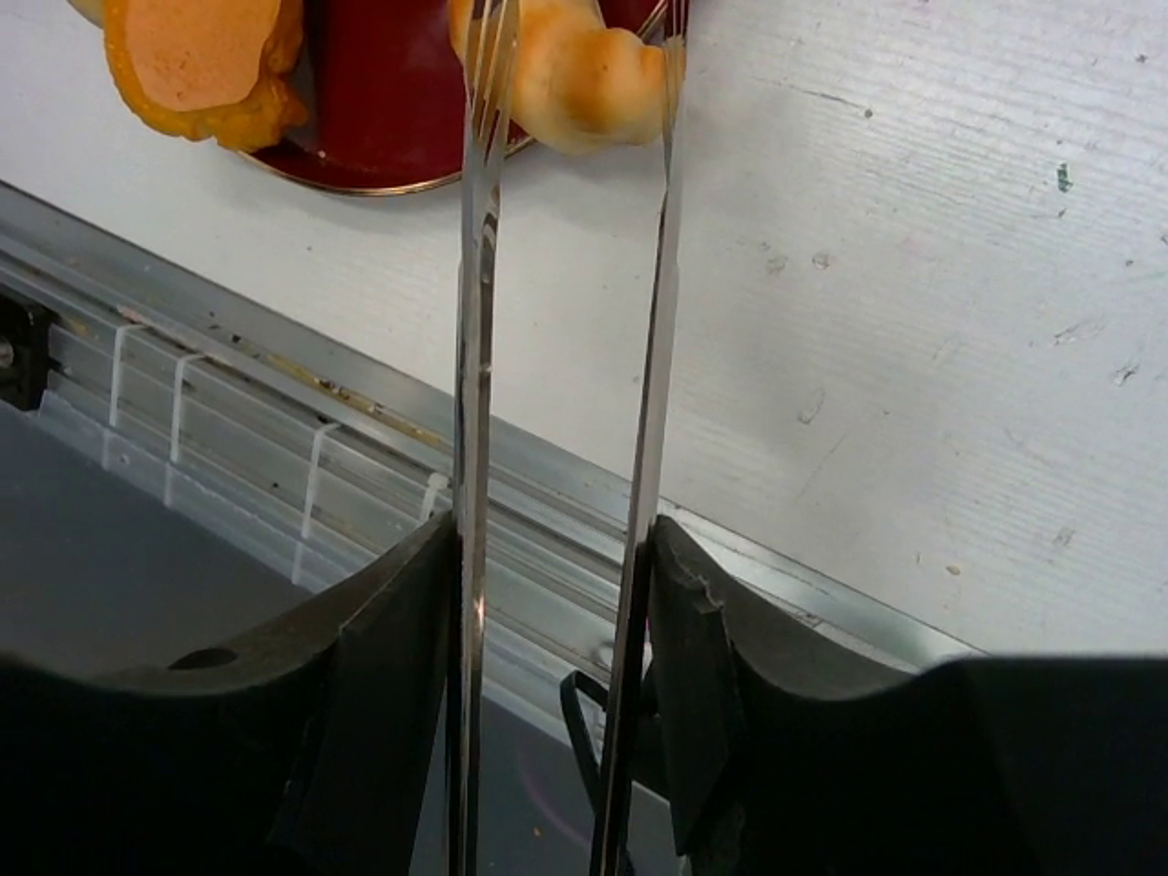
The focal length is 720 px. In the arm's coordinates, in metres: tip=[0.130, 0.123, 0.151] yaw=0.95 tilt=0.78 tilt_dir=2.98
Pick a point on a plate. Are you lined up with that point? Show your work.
Plate: pixel (378, 73)
Going straight down, the gripper lands at: (717, 423)
Error right in the image ≈ -0.147 m
Error up in the image ≈ 0.139 m
Image right, in the arm's axes = (cos(yaw), sin(yaw)) = (cos(0.95), sin(0.95)) = (0.582, 0.813)
Image up, in the arm's axes = (-sin(yaw), cos(yaw)) = (-0.813, 0.582)
Move = error right · image right + error up · image up = -0.147 · (0.582, 0.813) + 0.139 · (-0.813, 0.582) = (-0.199, -0.039) m
New position = tip + move = (0.130, 0.123) + (-0.199, -0.039) = (-0.069, 0.084) m
Length of the move = √((-0.199)² + (-0.039)²) = 0.203 m
Lined up (within 0.02 m)? 0.203 ≥ 0.02, so no
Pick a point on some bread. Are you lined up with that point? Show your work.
Bread: pixel (590, 83)
Going straight down, the gripper lands at: (717, 423)
Error right in the image ≈ -0.026 m
Error up in the image ≈ 0.108 m
Image right, in the arm's axes = (cos(yaw), sin(yaw)) = (cos(0.95), sin(0.95)) = (0.582, 0.813)
Image up, in the arm's axes = (-sin(yaw), cos(yaw)) = (-0.813, 0.582)
Move = error right · image right + error up · image up = -0.026 · (0.582, 0.813) + 0.108 · (-0.813, 0.582) = (-0.103, 0.042) m
New position = tip + move = (0.130, 0.123) + (-0.103, 0.042) = (0.027, 0.165) m
Length of the move = √((-0.103)² + 0.042²) = 0.111 m
Lined up (within 0.02 m)? 0.111 ≥ 0.02, so no
